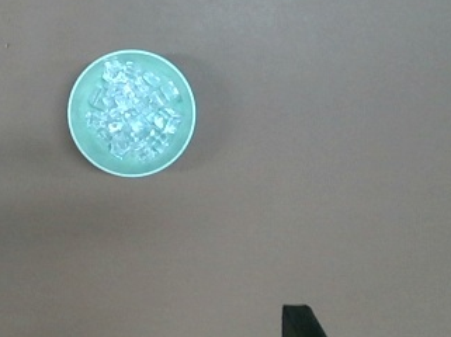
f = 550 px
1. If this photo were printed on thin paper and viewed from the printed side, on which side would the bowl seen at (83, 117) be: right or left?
Left.
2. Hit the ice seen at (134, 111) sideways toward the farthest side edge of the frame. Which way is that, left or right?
Right.
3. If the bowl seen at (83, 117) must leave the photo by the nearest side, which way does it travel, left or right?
Left.
